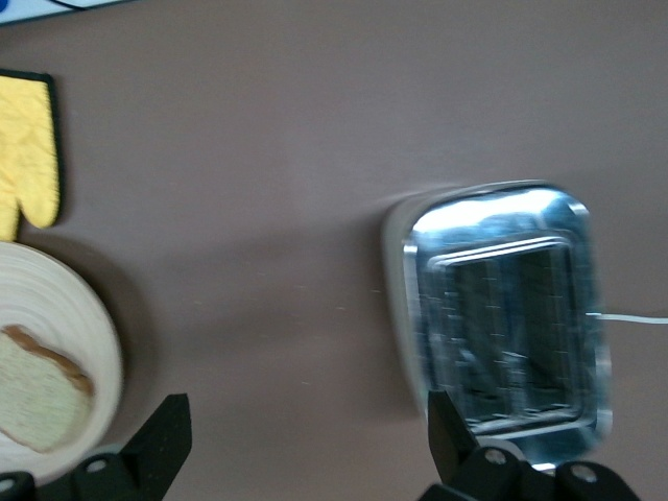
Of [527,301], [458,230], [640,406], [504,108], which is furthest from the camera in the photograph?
[640,406]

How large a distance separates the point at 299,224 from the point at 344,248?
64 millimetres

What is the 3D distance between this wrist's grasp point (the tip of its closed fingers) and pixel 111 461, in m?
0.076

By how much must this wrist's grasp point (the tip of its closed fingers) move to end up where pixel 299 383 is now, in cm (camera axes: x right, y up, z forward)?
(-3.8, -11.1, 35.9)

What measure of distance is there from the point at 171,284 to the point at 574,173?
51.8 centimetres

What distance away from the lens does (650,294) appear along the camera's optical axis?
19.79 inches

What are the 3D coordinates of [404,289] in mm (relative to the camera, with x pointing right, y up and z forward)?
(58, -32, 348)

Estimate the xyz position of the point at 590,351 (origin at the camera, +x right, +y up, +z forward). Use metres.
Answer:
(0.215, -0.084, 0.339)

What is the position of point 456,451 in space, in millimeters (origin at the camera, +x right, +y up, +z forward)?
(34, -56, 113)

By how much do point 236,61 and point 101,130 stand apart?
7.36 inches

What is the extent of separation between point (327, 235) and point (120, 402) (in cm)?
35.6

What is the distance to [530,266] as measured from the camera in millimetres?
350

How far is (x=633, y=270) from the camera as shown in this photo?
1.639 feet

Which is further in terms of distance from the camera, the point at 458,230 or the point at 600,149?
the point at 600,149

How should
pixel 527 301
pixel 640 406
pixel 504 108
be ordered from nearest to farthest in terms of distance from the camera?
pixel 527 301 → pixel 504 108 → pixel 640 406

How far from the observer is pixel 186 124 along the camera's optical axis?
1.604 feet

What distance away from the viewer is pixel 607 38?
47.0 cm

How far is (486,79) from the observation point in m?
0.477

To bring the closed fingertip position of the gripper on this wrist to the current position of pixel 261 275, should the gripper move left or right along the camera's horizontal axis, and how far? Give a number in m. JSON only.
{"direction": "left", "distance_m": 0.083}

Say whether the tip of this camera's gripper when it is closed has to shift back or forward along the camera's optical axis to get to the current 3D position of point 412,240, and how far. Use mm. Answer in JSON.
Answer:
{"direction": "forward", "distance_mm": 160}

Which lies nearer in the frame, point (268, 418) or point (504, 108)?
point (504, 108)

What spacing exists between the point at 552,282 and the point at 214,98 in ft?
1.369

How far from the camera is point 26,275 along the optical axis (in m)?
0.493

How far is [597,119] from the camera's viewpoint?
480 millimetres

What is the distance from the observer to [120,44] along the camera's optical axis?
1.574 feet

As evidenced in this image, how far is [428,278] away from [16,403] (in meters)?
0.550

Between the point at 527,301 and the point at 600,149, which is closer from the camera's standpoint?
the point at 527,301
